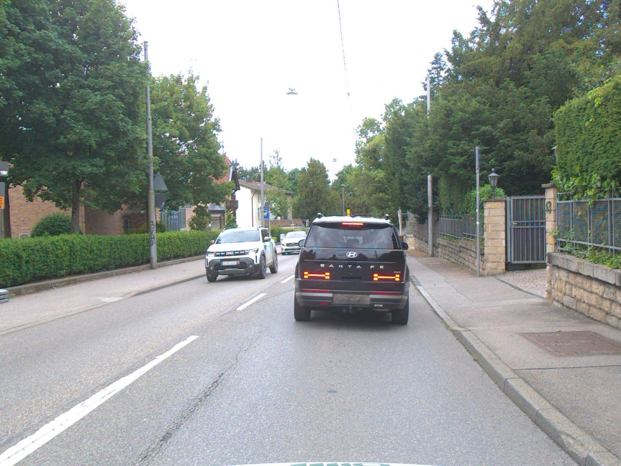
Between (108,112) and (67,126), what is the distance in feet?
4.97

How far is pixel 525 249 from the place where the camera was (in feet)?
58.2

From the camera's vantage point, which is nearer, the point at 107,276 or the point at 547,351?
the point at 547,351

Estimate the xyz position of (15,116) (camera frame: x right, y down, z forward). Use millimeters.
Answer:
(-12952, -4881, 27668)

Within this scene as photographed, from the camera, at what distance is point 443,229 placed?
28.9m

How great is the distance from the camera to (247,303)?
1285 centimetres

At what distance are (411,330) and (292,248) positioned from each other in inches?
1227

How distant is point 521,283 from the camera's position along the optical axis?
15736mm

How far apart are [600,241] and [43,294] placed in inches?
534

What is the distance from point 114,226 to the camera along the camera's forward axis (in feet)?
136

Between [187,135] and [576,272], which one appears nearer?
[576,272]

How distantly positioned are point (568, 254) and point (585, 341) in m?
3.13

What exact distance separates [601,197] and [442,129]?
1190 centimetres

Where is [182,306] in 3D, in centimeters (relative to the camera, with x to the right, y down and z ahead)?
(-264, 144, 1297)

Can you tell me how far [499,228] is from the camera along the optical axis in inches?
703

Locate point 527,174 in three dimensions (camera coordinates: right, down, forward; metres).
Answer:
(6.96, -1.79, 20.24)

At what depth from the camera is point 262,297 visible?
556 inches

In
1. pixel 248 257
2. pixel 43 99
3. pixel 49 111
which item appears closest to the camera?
pixel 248 257

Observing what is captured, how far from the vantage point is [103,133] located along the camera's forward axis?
71.4ft

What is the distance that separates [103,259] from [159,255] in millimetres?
5985

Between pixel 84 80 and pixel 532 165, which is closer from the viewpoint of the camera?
pixel 532 165

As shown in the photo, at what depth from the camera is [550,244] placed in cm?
1163

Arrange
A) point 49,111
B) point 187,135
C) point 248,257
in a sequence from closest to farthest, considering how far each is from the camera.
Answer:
point 248,257 < point 49,111 < point 187,135
